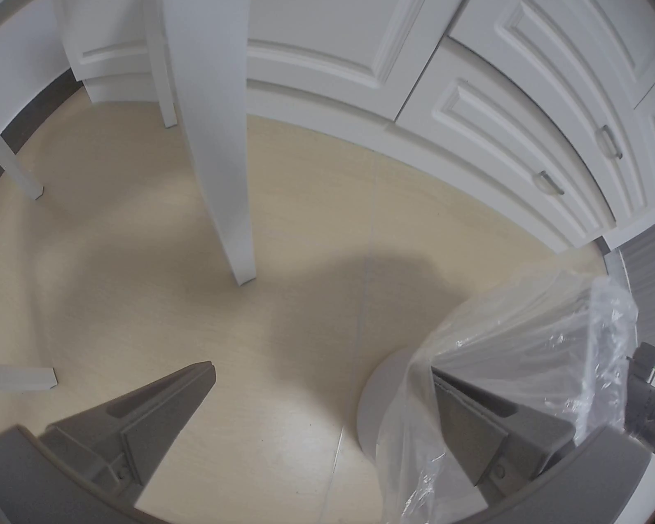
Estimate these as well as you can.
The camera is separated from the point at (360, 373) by 10.1 in.
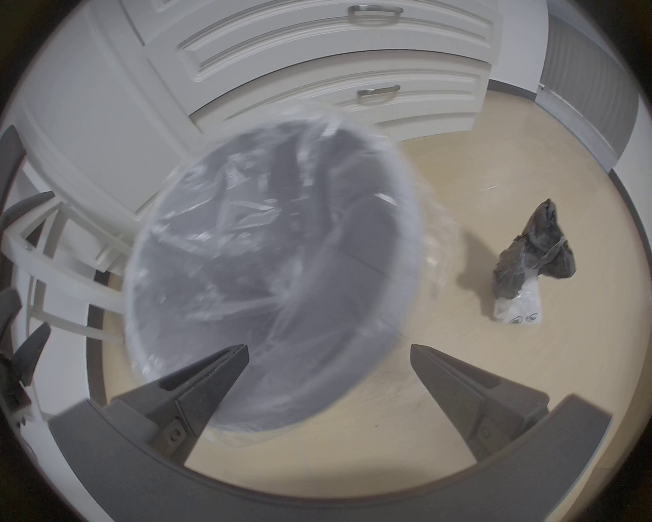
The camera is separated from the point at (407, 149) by 16.8 in.
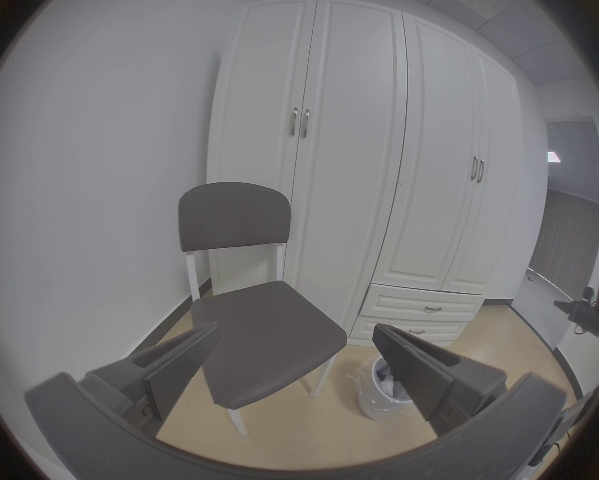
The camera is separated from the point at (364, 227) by 26.0 in.
